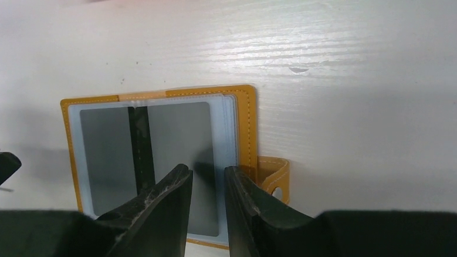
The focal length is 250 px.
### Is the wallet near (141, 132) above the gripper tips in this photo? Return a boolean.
True

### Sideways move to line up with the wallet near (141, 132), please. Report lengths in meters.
0.046 left

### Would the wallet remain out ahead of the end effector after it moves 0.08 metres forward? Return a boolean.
False

